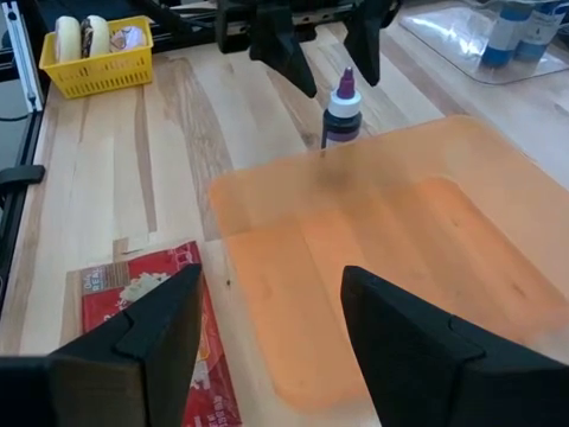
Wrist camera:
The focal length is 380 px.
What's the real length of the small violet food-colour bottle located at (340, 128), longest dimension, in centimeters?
6.5
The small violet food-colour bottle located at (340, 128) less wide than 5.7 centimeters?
yes
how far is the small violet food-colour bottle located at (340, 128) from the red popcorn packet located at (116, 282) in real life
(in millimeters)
241
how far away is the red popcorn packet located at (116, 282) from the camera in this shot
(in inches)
12.9
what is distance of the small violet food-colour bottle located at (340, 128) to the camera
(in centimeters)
34.9
